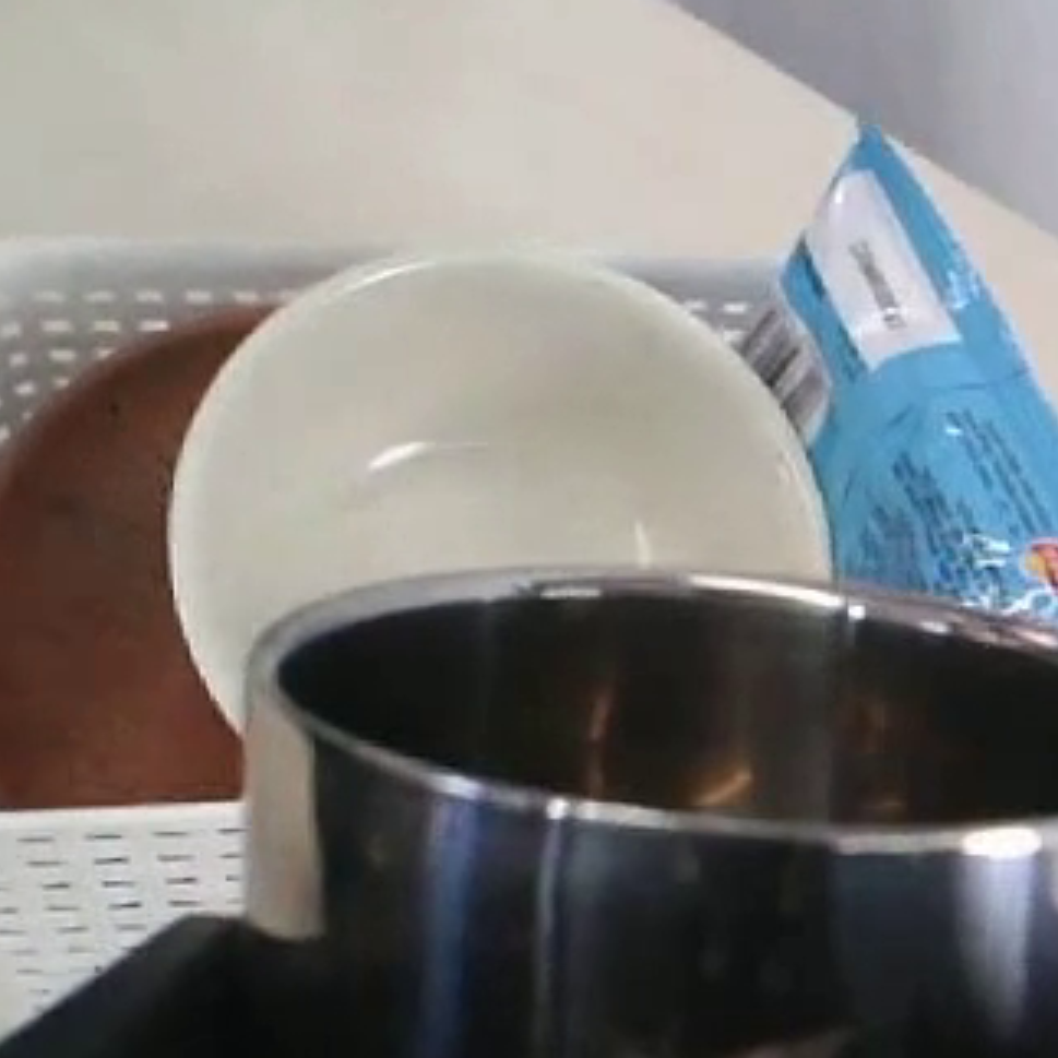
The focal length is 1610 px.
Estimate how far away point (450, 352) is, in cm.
33.0
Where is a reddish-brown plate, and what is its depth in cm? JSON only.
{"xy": [76, 702], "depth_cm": 31.0}
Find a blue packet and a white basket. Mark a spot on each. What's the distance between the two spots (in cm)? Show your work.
Blue packet: pixel (967, 496), depth ≈ 28.8 cm
White basket: pixel (34, 895), depth ≈ 26.2 cm
Difference in the image plane ≈ 17.0 cm
Depth difference = 28.8 − 26.2 = 2.6 cm
Distance = √(difference in the image plane² + depth difference²) = √(17.0² + 2.6²) = 17.2 cm
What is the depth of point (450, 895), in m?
0.09
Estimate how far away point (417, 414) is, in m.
0.34
